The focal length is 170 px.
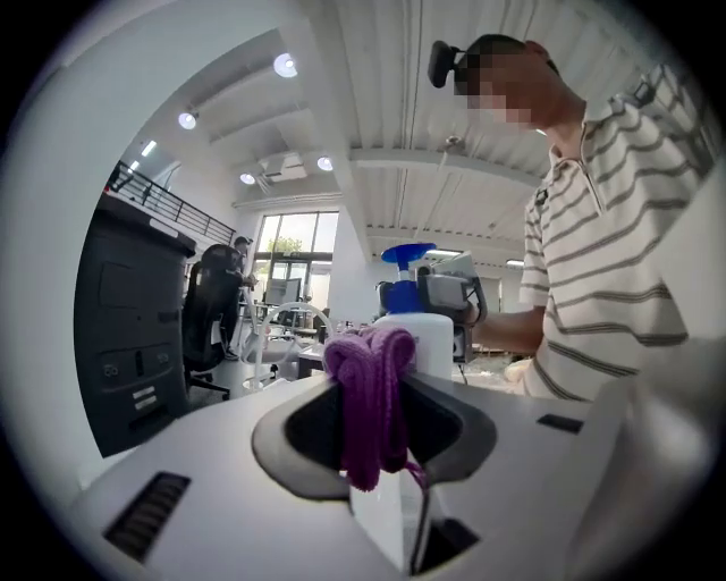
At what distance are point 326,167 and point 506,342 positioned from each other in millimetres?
5941

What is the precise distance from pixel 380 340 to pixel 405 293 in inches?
2.15

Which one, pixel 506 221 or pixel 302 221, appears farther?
pixel 302 221

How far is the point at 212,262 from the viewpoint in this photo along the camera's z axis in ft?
2.791

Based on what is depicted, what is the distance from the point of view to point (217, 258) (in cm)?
87.9

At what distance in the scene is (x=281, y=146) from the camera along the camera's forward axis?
3978mm

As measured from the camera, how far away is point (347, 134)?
4.550 ft

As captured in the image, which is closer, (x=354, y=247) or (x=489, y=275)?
(x=489, y=275)

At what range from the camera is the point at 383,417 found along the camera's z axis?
0.073 m

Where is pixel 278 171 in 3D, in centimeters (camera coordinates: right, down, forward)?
(-260.2, -353.7, 418.5)

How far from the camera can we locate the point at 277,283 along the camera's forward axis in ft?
8.662

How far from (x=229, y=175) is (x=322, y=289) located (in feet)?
17.478

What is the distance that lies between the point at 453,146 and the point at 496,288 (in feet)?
14.139

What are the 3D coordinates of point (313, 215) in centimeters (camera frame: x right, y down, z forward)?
(-190.8, -276.0, 581.5)

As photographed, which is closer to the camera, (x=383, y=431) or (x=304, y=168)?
(x=383, y=431)

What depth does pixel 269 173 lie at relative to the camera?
4.213 metres

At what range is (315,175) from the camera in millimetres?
5101

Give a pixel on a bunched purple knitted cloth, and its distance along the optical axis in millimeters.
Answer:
[369,390], 75 millimeters
